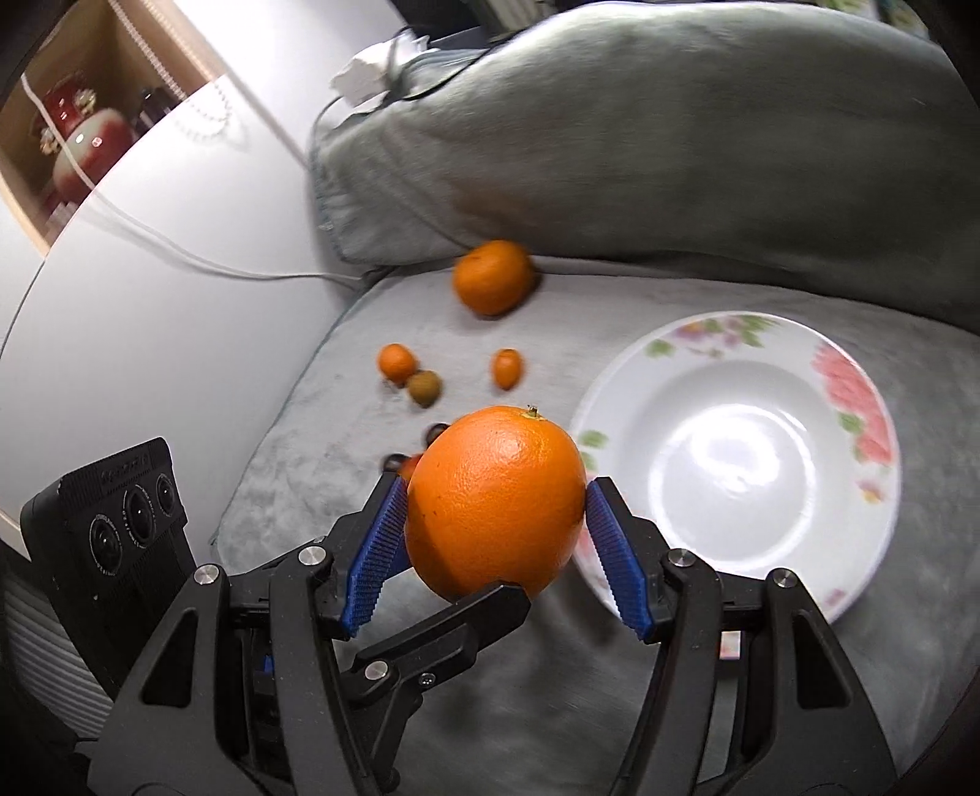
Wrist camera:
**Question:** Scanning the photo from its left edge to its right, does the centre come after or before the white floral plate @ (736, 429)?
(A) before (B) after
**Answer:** (A) before

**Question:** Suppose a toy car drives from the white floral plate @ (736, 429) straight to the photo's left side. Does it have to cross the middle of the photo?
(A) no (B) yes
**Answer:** (B) yes

